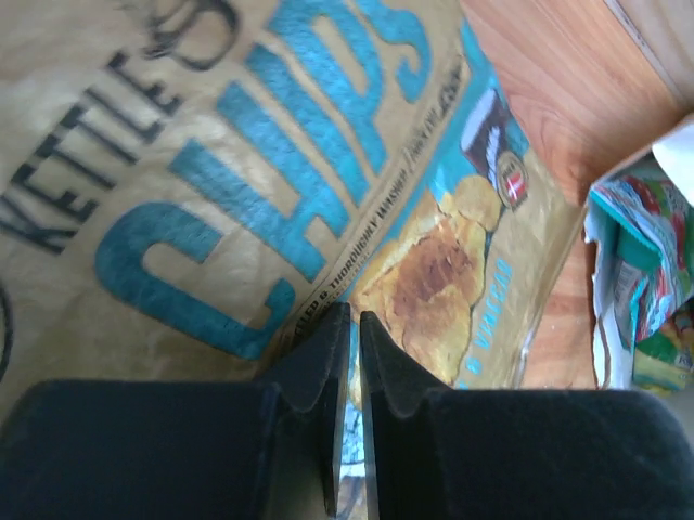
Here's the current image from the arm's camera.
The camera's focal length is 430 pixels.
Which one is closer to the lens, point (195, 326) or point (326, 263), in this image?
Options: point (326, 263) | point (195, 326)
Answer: point (195, 326)
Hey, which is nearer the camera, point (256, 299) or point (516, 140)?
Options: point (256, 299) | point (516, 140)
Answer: point (256, 299)
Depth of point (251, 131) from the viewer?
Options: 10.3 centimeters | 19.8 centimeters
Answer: 10.3 centimeters
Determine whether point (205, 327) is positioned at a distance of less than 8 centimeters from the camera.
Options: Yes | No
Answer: No
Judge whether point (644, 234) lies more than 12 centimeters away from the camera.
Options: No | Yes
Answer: Yes
